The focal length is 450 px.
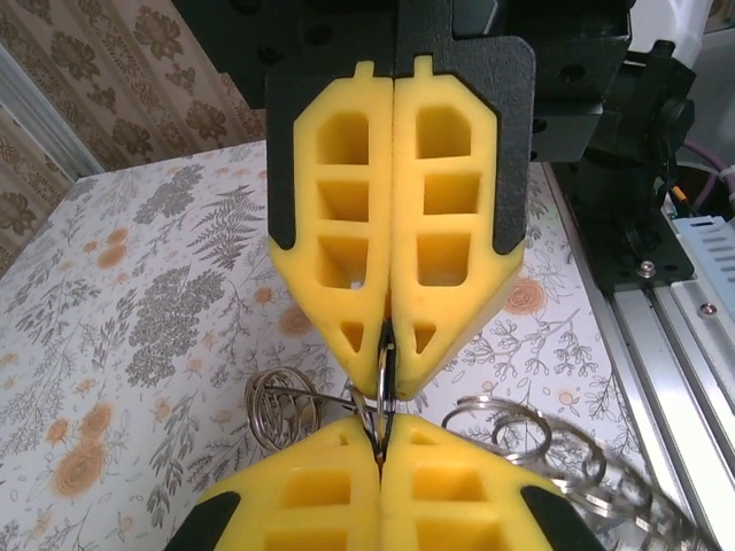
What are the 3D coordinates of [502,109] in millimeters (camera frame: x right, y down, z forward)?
(24, -31, 82)

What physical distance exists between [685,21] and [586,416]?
0.883ft

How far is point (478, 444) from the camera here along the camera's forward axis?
310 mm

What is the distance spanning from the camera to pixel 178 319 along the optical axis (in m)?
0.463

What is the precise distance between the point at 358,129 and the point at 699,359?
33.4 centimetres

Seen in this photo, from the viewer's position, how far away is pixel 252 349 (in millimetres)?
414

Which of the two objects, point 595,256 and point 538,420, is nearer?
point 538,420

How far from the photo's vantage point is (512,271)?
0.277ft

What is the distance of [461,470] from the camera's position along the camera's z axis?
2.78 inches

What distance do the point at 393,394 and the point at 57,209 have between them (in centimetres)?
78.7

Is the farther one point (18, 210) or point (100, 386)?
point (18, 210)

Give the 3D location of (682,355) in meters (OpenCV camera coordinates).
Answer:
(0.224, 0.057, 0.319)

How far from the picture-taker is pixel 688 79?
1.011 ft

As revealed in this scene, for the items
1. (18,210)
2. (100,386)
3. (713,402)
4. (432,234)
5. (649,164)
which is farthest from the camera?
(18,210)

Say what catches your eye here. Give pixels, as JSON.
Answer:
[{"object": "keyring", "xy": [383, 379]}]

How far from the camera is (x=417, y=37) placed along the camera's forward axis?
8.5cm

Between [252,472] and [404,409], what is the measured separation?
282 mm

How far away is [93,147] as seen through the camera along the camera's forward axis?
770 mm
